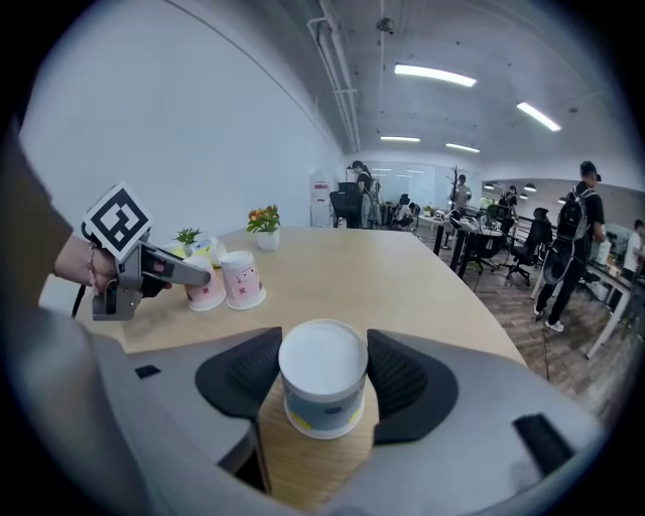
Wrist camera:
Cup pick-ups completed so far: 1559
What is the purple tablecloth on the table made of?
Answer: There's no tablecloth; the tabletop is bare.
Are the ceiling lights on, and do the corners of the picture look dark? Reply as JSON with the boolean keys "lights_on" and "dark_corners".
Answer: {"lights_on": true, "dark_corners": true}
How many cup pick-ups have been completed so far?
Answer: 1559 pick-ups
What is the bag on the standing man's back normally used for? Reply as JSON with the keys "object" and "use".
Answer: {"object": "backpack", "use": "carrying belongings"}
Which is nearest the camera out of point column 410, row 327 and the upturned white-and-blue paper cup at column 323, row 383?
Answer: upturned white-and-blue paper cup at column 323, row 383
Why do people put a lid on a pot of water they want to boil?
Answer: A lid keeps the heat in, so the water boils sooner.
